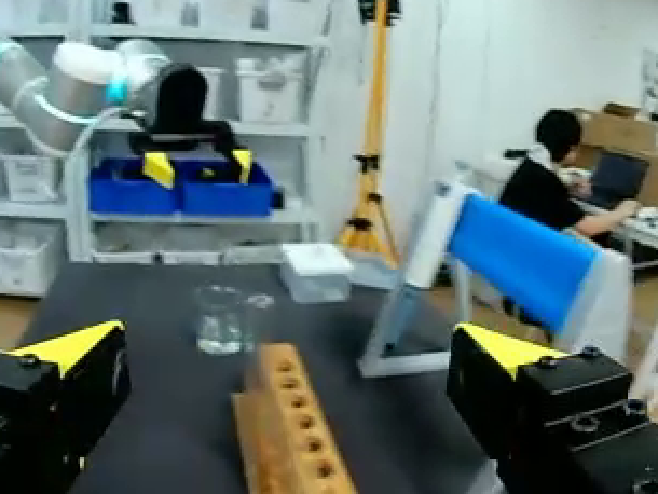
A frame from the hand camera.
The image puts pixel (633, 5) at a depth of 306.9cm.
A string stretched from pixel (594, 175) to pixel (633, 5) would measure 248.2cm.
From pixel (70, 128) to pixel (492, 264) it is 62.0cm.
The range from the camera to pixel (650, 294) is 273.5cm.
